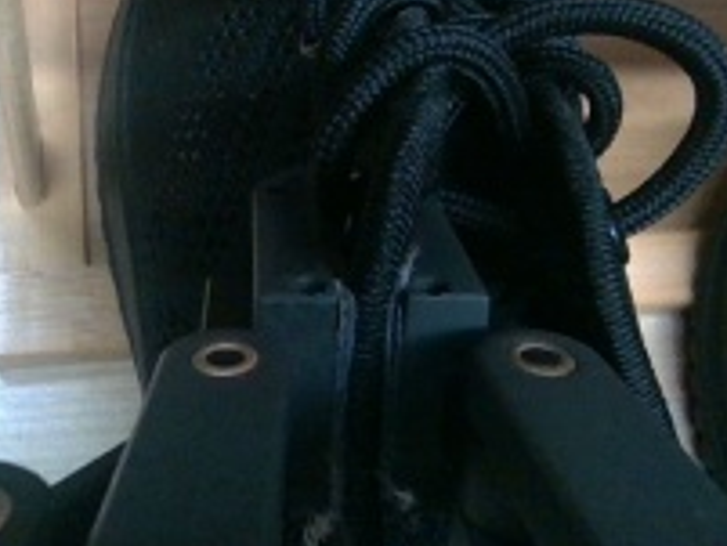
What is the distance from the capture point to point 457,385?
82 mm

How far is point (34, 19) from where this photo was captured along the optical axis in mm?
193

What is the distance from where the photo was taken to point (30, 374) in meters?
0.171

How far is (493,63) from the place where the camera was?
98 millimetres

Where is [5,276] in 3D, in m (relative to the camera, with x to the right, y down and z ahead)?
(-0.080, 0.001, 0.167)

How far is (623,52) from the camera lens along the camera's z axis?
261mm

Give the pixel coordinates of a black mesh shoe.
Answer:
(294,9)

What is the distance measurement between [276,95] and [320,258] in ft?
0.141

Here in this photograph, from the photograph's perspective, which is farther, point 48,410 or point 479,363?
point 48,410

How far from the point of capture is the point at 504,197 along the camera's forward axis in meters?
0.111

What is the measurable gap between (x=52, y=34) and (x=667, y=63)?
193 millimetres

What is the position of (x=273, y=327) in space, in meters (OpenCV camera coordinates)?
(-0.009, 0.005, 0.080)

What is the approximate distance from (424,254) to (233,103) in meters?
0.050

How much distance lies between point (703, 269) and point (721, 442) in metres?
0.046

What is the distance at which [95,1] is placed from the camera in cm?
20.6

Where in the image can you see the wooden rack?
[41,48]

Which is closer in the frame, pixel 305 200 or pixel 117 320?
pixel 305 200

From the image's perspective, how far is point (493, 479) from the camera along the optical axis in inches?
2.91

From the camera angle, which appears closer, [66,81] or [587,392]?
[587,392]
